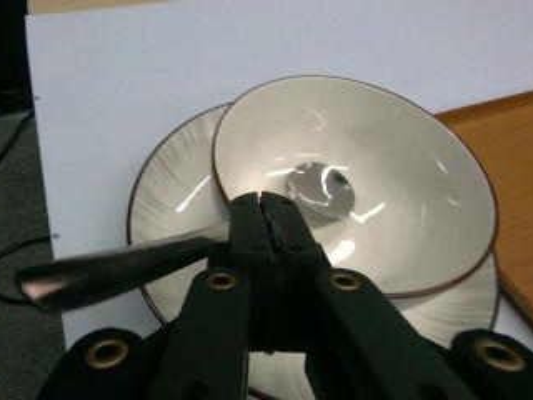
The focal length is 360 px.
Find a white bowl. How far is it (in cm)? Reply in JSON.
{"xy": [413, 237], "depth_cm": 16.4}
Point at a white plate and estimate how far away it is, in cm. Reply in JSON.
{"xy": [177, 205], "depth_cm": 19.1}
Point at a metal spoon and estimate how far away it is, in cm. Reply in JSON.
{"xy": [325, 204], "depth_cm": 17.9}
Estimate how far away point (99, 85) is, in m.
0.281
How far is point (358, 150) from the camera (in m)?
0.187
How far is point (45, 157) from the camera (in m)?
0.230
